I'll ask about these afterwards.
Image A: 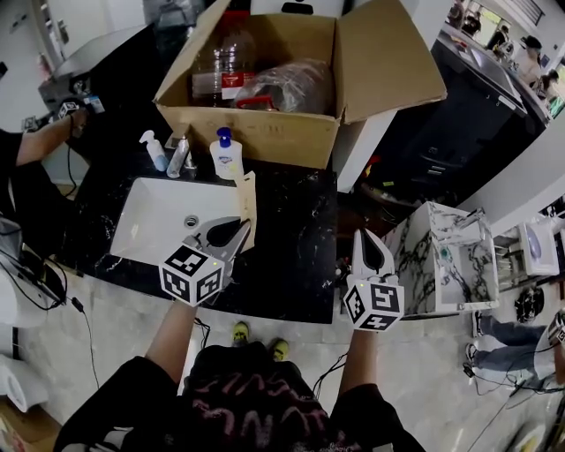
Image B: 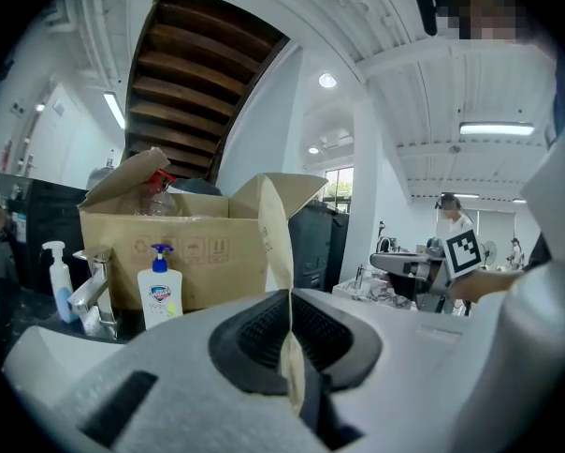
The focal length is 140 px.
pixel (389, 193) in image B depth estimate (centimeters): 468
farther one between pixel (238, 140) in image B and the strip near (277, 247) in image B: pixel (238, 140) in image B
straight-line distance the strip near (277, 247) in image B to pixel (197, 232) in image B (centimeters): 26
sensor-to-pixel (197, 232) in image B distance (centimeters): 29
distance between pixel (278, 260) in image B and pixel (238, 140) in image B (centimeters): 178
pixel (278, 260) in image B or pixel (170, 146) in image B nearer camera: pixel (278, 260) in image B
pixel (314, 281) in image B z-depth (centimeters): 110
